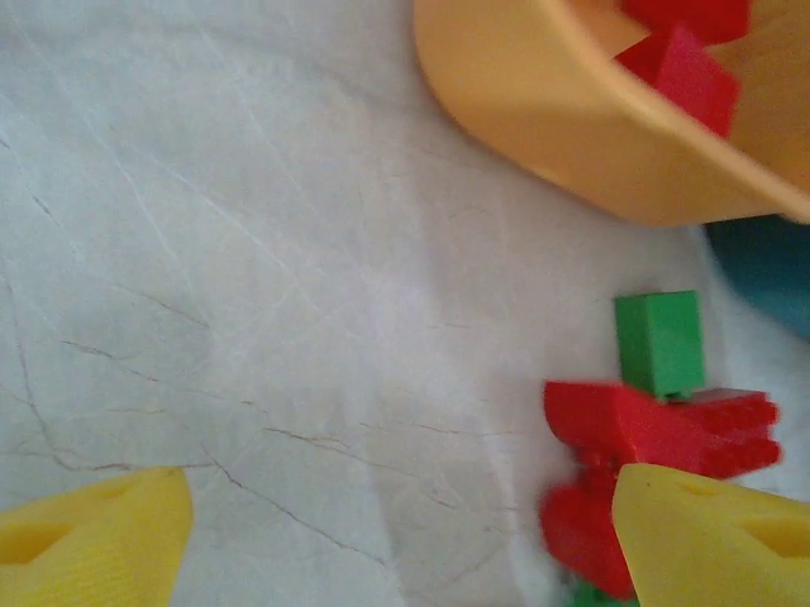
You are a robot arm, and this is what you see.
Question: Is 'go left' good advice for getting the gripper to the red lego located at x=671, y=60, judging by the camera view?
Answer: no

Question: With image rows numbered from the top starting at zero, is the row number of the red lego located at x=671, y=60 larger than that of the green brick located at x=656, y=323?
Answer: no

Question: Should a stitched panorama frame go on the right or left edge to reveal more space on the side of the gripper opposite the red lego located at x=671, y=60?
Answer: left

